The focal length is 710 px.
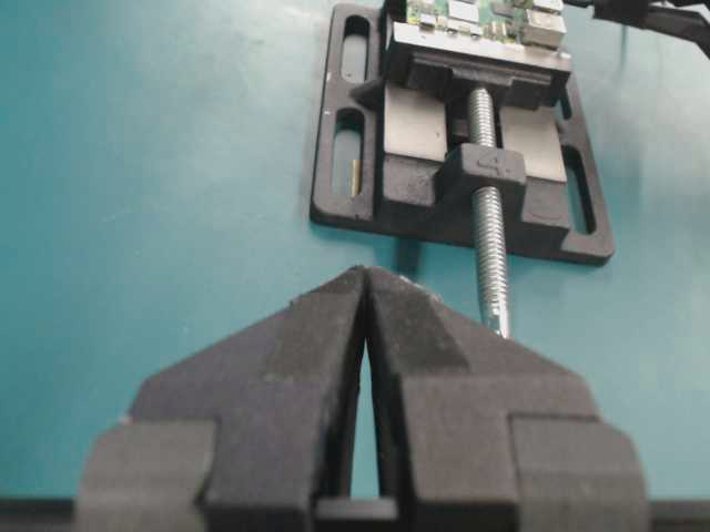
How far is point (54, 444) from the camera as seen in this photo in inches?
10.78

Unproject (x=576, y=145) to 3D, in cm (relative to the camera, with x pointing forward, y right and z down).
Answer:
(43.1, 14.3, -7.1)

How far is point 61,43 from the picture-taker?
0.42 m

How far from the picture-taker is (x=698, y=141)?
0.48 meters

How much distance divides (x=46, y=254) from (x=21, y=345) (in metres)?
0.05

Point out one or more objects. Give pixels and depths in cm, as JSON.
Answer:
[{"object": "threaded screw", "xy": [488, 221], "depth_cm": 32.9}]

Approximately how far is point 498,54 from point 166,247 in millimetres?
210

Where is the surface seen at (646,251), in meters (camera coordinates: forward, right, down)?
(0.401, 0.173, -0.006)

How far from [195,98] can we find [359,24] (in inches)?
5.42

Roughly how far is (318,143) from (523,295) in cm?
13.8

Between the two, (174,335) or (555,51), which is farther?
(555,51)

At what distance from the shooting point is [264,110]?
0.41 metres

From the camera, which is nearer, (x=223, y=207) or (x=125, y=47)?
(x=223, y=207)

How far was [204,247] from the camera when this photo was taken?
345 mm

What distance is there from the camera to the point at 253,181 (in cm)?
37.8

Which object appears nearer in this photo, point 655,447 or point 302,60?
point 655,447

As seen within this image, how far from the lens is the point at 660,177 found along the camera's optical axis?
1.459ft

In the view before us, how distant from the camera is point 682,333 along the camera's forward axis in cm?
36.9
